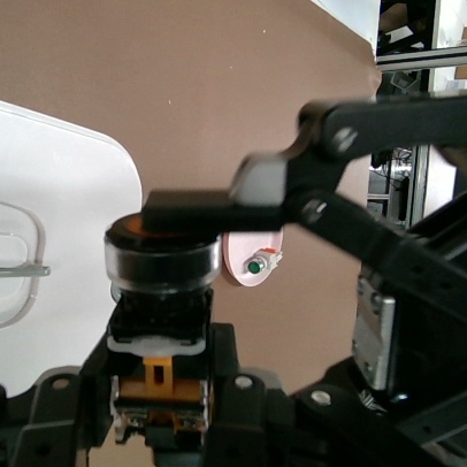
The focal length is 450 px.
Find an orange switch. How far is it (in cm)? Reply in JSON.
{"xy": [160, 259], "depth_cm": 11.7}
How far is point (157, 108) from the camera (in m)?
0.646
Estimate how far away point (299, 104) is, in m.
0.966
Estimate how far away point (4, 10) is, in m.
0.465
